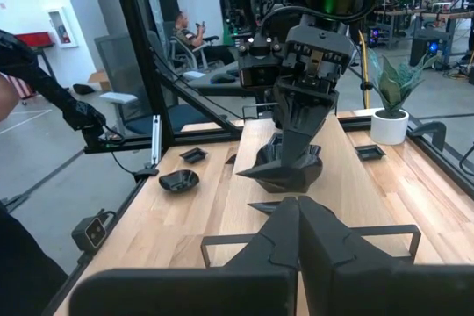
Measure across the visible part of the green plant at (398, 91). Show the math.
Physical span ≈ 14.0 cm
Edge pixels: (396, 118), (401, 64)
Span in the image = √((401 - 396)² + (118 - 64)²) = 54 px
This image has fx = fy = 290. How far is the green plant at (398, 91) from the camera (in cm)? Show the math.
Distance = focal length × physical span / span in the image = 290 × 14.0 / 54 = 75.2 cm
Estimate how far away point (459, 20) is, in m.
4.41
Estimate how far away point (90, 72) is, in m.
4.84
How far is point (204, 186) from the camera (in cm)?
68.1
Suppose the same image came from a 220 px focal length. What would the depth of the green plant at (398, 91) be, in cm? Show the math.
Distance = focal length × physical span / span in the image = 220 × 14.0 / 54 = 57.0 cm
